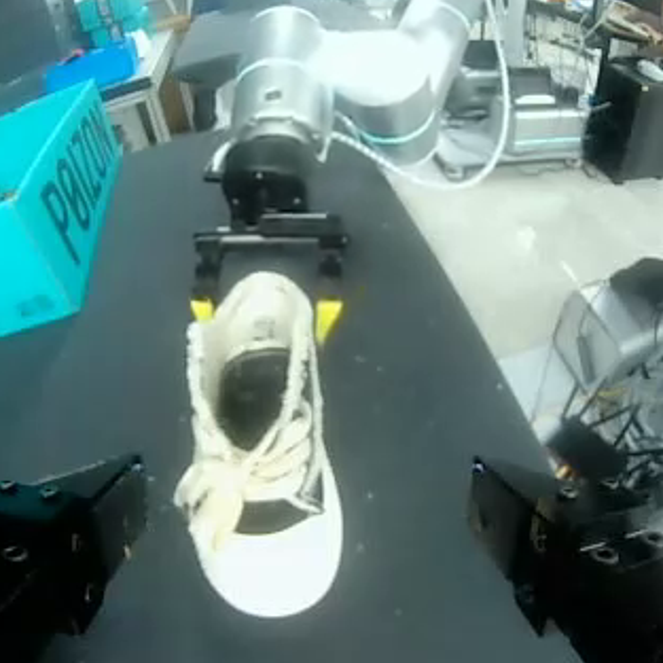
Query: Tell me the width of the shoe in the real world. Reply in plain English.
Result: The true width of the shoe is 7.6 centimeters.
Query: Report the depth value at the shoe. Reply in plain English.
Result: The shoe lies at roughly 23.5 centimeters from the camera.
